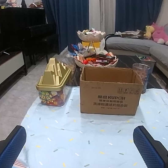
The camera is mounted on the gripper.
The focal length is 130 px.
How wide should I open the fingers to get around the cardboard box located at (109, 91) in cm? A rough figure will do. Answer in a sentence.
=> The physical width of the cardboard box located at (109, 91) comes out to 23 cm.
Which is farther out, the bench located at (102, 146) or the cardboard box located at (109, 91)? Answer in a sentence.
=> Depth comparison of the bench located at (102, 146) and the cardboard box located at (109, 91): the farther is the cardboard box.
